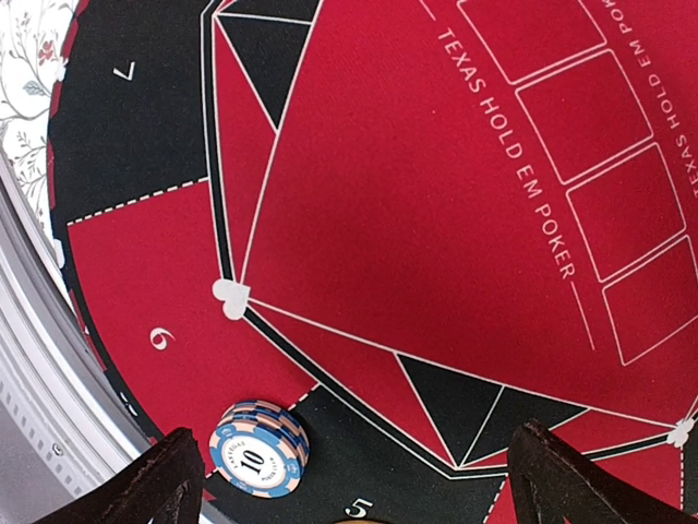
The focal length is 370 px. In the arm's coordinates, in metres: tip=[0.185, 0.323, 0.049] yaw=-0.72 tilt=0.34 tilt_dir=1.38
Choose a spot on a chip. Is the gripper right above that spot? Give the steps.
Chip: pixel (255, 457)
Where the gripper would land: (373, 388)
Offset right in the picture ≈ -0.045 m
Offset up in the picture ≈ -0.029 m
Picture right, in the arm's axes = (cos(yaw), sin(yaw)) = (cos(-0.72), sin(-0.72)) = (0.752, -0.659)
Picture up, in the arm's axes = (-sin(yaw), cos(yaw)) = (0.659, 0.752)
Move = offset right · picture right + offset up · picture up = -0.045 · (0.752, -0.659) + (-0.029) · (0.659, 0.752) = (-0.053, 0.008) m
New position = tip + move = (0.185, 0.323) + (-0.053, 0.008) = (0.132, 0.331) m
Length of the move = √((-0.053)² + 0.008²) = 0.054 m
Lined up (within 0.02 m)? 0.054 ≥ 0.02, so no
